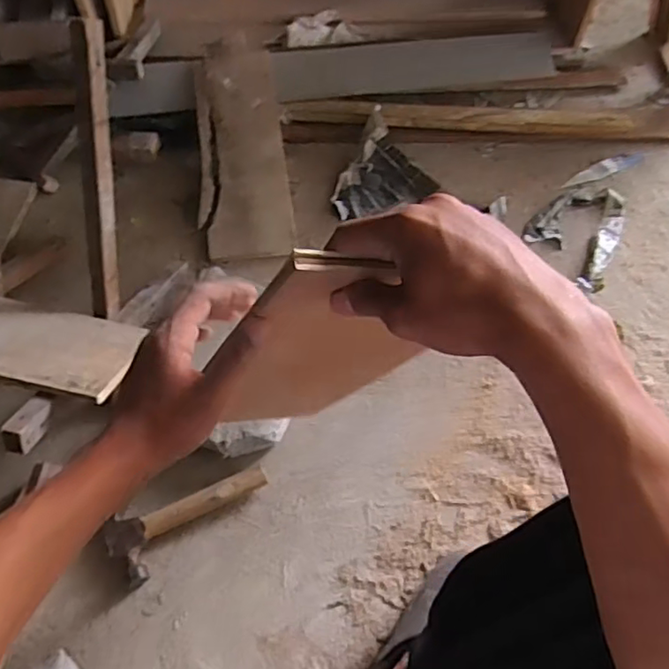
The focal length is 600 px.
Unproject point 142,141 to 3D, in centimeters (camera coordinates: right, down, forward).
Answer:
(-35.3, -35.5, 110.1)

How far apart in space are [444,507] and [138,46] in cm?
98.8

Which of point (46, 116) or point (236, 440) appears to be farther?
point (46, 116)

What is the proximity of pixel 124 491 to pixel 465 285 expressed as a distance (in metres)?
0.23

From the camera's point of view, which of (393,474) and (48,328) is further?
(393,474)

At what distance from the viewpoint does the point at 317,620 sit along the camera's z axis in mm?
744

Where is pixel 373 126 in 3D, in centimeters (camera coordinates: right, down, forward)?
(7.3, -38.4, 110.6)

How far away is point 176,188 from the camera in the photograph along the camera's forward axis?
1.08 meters

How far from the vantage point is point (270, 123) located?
1.08 metres

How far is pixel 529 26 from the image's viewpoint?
124.1cm

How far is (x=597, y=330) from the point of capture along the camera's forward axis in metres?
0.28

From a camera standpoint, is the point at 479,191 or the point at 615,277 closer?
the point at 615,277

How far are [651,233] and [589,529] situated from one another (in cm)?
94.3

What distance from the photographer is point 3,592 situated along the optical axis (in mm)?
300

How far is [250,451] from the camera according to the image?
2.718ft

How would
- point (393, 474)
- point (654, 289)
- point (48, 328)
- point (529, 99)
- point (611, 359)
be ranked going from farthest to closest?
1. point (529, 99)
2. point (654, 289)
3. point (393, 474)
4. point (48, 328)
5. point (611, 359)

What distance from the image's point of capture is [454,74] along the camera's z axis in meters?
1.22

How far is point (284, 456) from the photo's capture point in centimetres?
84.0

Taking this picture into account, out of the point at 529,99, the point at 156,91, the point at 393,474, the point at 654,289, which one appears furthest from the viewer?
the point at 529,99

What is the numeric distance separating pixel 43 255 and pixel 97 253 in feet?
0.89

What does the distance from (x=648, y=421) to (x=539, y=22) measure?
121.6 centimetres

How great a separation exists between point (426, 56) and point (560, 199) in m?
0.42

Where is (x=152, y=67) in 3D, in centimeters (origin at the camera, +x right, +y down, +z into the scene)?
(-33.3, -48.7, 109.2)
